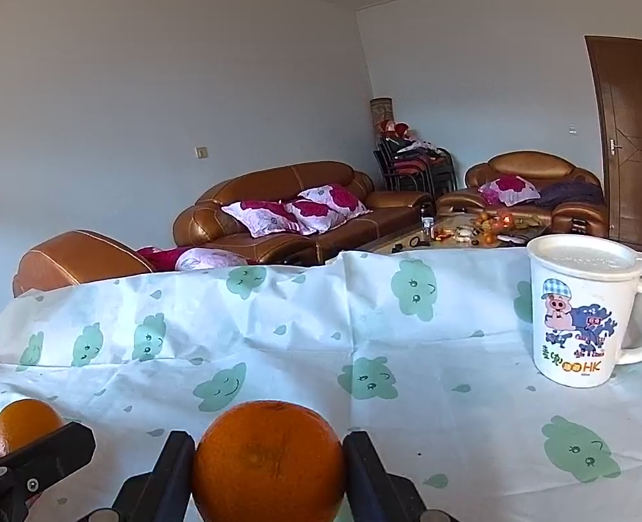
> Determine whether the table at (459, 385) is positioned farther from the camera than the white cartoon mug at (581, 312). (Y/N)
Y.
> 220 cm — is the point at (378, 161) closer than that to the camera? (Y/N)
N.
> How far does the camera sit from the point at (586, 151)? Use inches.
129.7 in.
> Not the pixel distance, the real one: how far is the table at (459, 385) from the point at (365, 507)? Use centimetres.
22.2 cm.
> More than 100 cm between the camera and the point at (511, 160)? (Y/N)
Y.
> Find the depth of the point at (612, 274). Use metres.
0.224 m.
